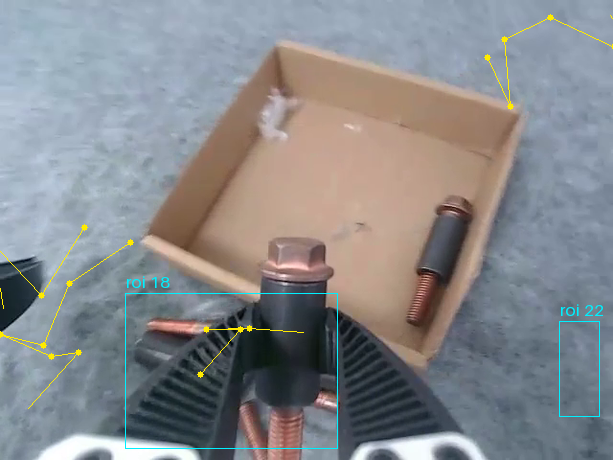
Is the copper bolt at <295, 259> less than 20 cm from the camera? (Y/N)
Y
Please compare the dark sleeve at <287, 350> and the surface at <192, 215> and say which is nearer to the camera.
the dark sleeve at <287, 350>
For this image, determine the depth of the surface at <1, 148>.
33.4 cm
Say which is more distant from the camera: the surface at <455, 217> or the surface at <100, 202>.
the surface at <100, 202>
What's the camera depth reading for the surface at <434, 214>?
25.3 cm
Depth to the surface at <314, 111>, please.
29.7 cm
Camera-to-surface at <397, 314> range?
23.0 cm
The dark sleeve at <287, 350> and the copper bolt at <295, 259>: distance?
2.4 cm
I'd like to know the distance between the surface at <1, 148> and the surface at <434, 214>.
32.8 cm
